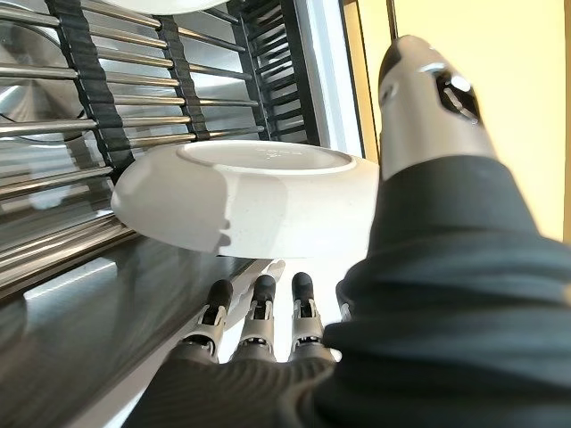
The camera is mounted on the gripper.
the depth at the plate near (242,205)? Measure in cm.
Roughly 10.7 cm

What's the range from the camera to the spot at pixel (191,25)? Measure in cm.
Roughly 27.4 cm

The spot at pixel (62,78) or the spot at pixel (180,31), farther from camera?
The spot at pixel (180,31)

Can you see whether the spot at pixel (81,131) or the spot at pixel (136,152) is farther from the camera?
The spot at pixel (136,152)

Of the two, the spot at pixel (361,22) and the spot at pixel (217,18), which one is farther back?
The spot at pixel (361,22)

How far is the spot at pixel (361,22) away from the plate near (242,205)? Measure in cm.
Roughly 38.4 cm

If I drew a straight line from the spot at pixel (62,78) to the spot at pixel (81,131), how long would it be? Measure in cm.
Roughly 3.3 cm

